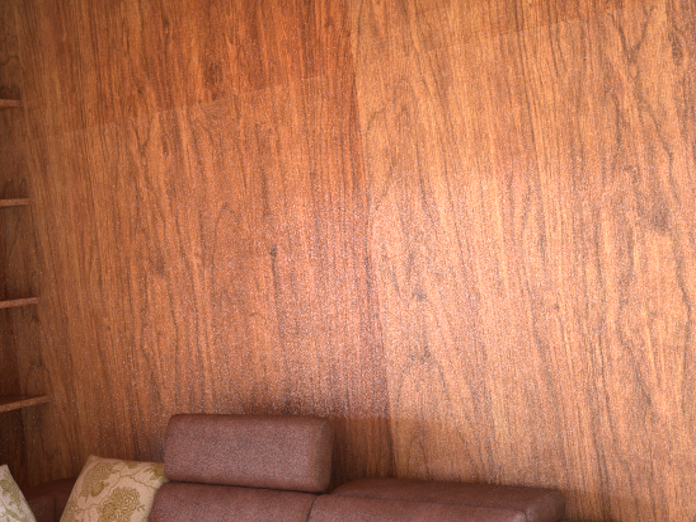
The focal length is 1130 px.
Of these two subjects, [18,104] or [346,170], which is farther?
[18,104]

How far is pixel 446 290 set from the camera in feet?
10.4

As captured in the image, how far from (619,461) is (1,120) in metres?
2.70

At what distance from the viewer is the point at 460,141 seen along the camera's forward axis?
3105 mm

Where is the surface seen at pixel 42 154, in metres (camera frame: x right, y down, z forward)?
(-1.15, -0.40, 4.19)

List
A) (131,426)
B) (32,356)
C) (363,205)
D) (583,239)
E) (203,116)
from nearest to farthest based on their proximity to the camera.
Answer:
(583,239), (363,205), (203,116), (131,426), (32,356)

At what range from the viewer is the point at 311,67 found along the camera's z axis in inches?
134

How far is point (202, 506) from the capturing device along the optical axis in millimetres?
3383

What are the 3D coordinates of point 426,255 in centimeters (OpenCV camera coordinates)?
(22, -1, 320)

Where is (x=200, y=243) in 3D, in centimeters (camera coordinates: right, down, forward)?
(-49, -6, 373)

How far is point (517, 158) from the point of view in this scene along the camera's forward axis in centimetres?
301

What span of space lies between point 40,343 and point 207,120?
1.23 meters

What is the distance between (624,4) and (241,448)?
1.66 meters

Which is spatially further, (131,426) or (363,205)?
(131,426)

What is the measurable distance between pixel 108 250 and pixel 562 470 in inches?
72.3

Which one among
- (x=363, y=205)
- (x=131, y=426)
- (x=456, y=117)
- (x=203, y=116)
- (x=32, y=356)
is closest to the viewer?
(x=456, y=117)

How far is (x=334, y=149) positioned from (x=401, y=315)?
0.54m

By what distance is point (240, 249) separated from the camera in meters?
3.63

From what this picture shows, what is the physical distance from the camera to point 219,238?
12.1 ft

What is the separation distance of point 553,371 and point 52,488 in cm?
198

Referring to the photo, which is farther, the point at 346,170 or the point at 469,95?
the point at 346,170

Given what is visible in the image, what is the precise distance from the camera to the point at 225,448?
3.41 meters

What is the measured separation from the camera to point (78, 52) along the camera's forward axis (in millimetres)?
4022
